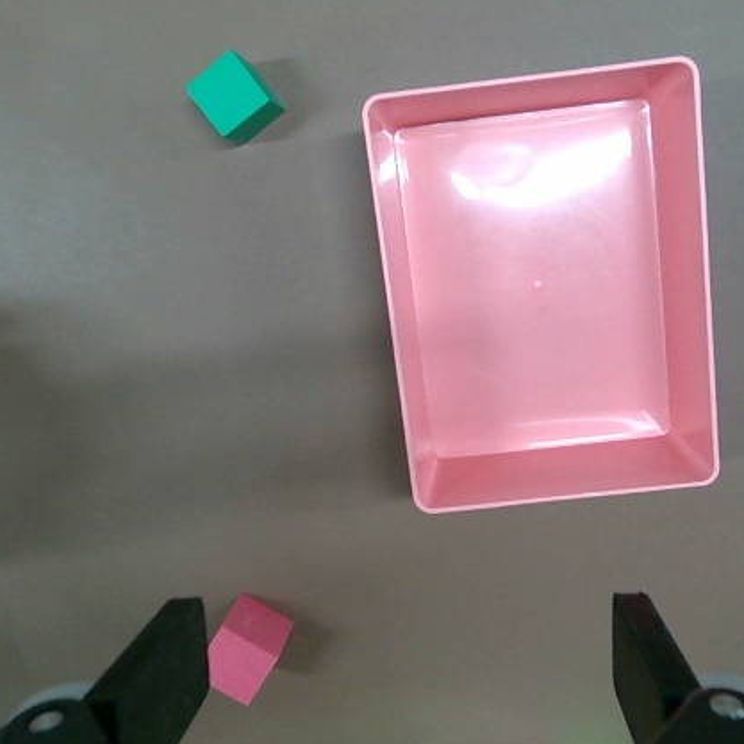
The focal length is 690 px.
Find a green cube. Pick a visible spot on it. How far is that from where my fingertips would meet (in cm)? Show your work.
Where the fingertips would meet: at (410, 603), depth ≈ 16.4 cm
Green cube: at (231, 91), depth ≈ 54.3 cm
Ahead = object depth − fingertip depth = 54.3 − 16.4 = 37.9 cm
Right of the fingertips ≈ -16.7 cm
Down from the fingertips ≈ -26.6 cm
Total distance = √(ahead² + right² + down²) = √(37.9² + (-16.7)² + (-26.6)²) = 49.2 cm
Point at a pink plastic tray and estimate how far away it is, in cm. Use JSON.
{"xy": [541, 198], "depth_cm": 59.9}
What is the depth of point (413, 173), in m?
0.599
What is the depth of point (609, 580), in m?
0.665
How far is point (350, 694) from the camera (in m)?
0.697
